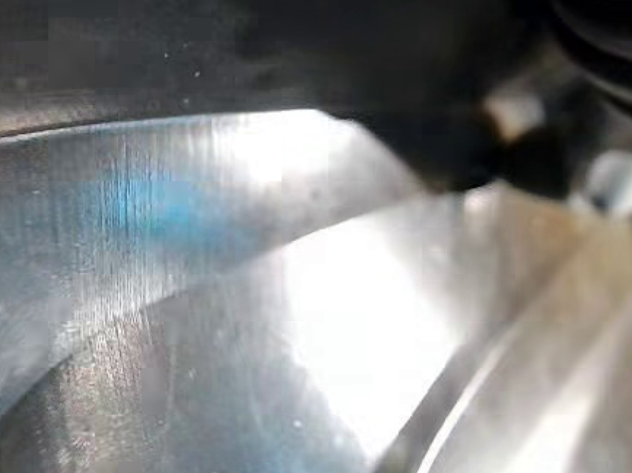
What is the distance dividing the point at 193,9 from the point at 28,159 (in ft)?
0.106

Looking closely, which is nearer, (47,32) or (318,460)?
(47,32)

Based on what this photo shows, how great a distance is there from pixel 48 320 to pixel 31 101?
0.104ft

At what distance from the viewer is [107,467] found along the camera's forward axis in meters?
0.068

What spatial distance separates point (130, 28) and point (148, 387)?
55mm

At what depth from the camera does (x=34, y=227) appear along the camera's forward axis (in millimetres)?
68

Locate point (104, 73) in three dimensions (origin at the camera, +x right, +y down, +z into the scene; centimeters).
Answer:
(-3.1, -2.4, 6.6)

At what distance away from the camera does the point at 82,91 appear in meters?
0.066

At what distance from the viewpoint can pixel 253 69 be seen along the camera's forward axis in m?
0.077

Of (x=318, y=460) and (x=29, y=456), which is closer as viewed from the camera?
(x=29, y=456)

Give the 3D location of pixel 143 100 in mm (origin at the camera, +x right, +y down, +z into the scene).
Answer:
(-27, -22, 72)

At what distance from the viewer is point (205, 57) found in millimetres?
71

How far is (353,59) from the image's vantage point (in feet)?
0.269

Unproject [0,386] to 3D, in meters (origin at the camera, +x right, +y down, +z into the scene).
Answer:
(-0.043, 0.020, 0.064)

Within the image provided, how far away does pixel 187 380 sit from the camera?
7.7 cm

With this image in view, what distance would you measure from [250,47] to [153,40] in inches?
0.59

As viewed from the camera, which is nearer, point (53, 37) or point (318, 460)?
point (53, 37)

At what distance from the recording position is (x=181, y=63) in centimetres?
7.1

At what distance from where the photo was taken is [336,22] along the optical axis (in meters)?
0.074

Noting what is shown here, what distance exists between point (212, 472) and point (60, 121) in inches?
2.37
